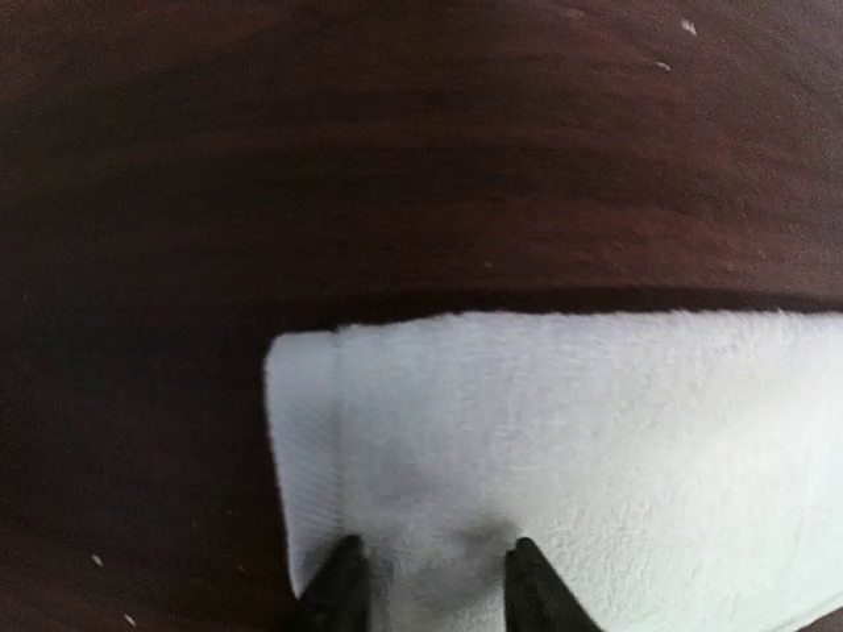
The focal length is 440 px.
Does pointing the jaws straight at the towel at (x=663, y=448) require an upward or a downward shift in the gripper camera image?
up

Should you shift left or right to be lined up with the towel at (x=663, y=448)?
right

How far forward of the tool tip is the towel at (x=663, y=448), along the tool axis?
1.5cm

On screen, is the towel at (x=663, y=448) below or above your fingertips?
above

